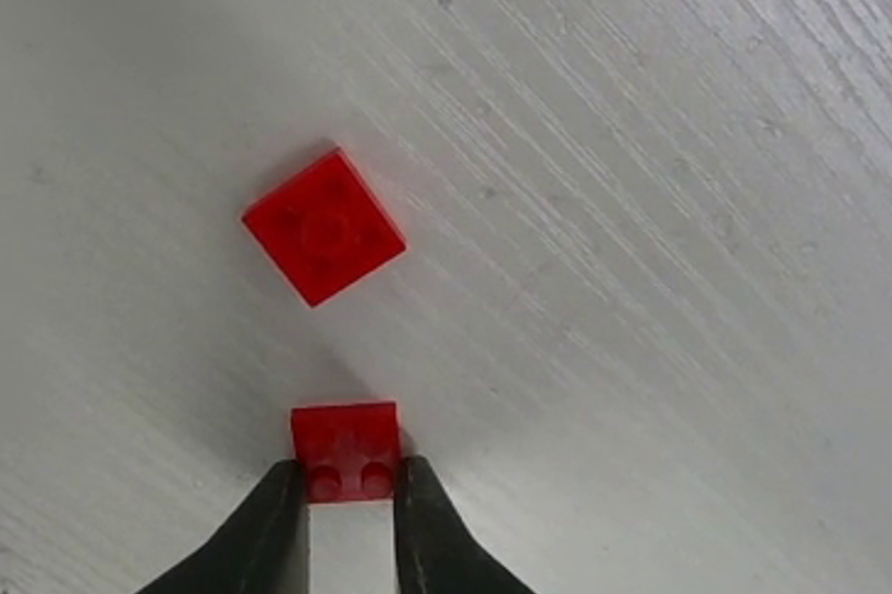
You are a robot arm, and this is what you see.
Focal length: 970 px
required jaw opening for the small red lego (cm): 1.6
viewer distance to the small red lego (cm): 14.6
